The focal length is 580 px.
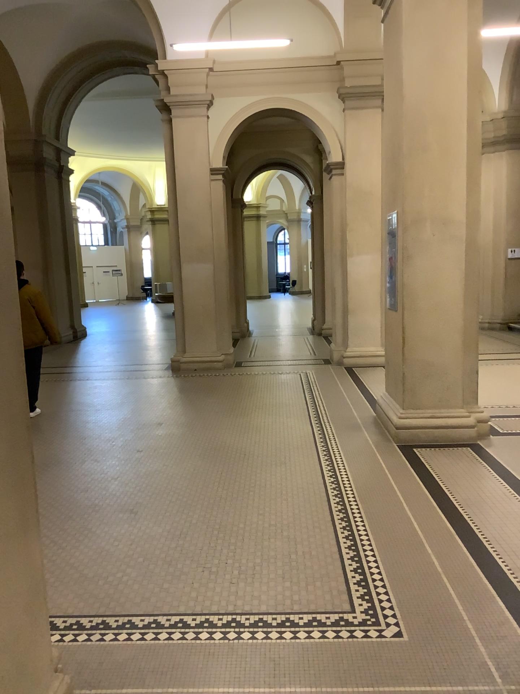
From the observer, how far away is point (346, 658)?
2.38m

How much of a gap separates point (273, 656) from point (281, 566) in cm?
71

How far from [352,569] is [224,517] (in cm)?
100

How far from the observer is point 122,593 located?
2.89 m

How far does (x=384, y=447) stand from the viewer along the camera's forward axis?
4949mm

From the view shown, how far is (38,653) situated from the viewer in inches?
73.2

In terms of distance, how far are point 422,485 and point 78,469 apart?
8.84 ft

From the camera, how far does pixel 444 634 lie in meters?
2.50

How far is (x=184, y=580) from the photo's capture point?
301cm

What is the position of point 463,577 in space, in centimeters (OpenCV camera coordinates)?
(104, 121, 294)

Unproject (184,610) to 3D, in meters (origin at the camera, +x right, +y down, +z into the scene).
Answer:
(-0.36, 1.29, 2.74)

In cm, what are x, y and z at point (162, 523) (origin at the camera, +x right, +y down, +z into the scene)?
(-62, 118, 369)

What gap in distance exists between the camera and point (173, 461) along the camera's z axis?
4.84 metres

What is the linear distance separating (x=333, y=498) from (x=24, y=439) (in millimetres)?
2610

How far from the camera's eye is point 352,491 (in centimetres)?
409

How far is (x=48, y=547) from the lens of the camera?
340 cm
